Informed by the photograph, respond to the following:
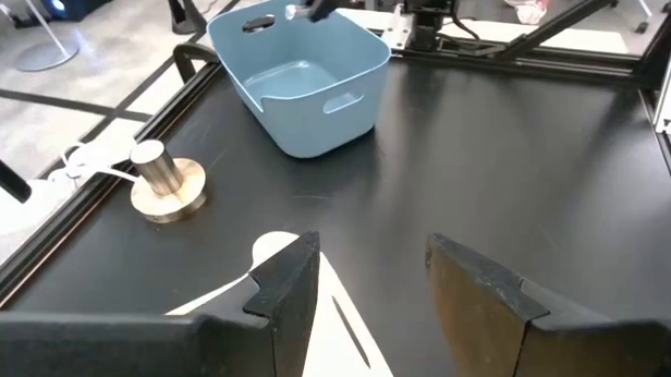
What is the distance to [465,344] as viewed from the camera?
78 millimetres

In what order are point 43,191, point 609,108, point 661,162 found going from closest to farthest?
point 661,162
point 609,108
point 43,191

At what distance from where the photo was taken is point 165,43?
2.89 m

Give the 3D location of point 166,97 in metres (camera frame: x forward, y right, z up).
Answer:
(2.338, -1.120, 0.601)

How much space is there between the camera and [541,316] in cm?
5.8

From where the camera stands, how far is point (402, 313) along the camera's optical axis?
37.2cm

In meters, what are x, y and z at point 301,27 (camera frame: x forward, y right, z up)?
(0.654, -0.064, 0.298)

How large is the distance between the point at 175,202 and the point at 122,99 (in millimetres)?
2322

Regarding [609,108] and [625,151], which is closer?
[625,151]

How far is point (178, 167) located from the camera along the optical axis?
50.8 cm

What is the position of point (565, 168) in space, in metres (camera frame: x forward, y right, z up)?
(0.500, 0.332, 0.029)

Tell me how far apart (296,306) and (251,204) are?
42.1 cm

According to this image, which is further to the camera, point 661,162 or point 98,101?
point 98,101

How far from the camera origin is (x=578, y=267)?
1.301 ft

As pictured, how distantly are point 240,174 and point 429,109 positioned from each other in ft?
1.10

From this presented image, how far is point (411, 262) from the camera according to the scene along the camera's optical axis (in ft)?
1.35

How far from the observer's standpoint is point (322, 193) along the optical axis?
489 millimetres

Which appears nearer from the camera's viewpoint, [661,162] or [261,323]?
[261,323]

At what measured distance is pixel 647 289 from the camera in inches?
14.79

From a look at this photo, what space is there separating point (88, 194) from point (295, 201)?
0.933 ft

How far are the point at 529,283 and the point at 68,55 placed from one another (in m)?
3.66

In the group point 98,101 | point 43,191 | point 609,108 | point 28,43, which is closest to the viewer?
point 609,108

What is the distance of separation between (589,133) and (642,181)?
0.11 meters
